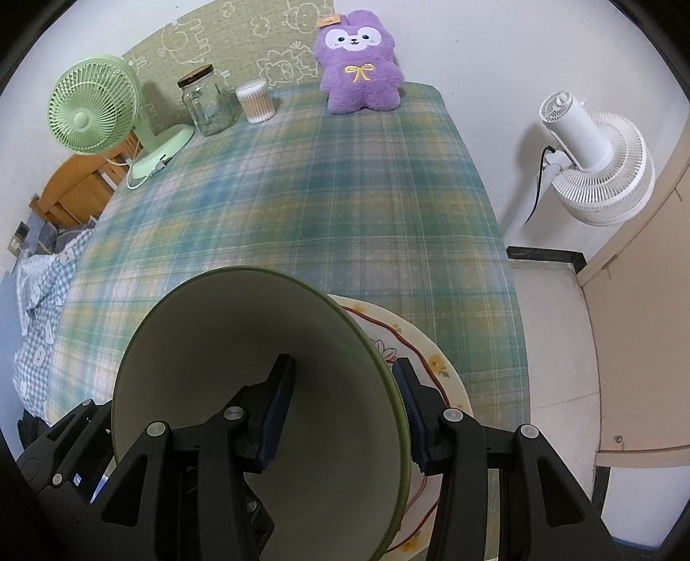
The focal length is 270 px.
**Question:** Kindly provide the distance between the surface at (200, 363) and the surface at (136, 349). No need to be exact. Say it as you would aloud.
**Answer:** three centimetres

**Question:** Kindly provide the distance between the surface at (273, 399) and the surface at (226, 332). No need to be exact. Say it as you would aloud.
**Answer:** four centimetres

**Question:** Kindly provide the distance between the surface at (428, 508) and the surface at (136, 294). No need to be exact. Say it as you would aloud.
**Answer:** thirty-seven centimetres

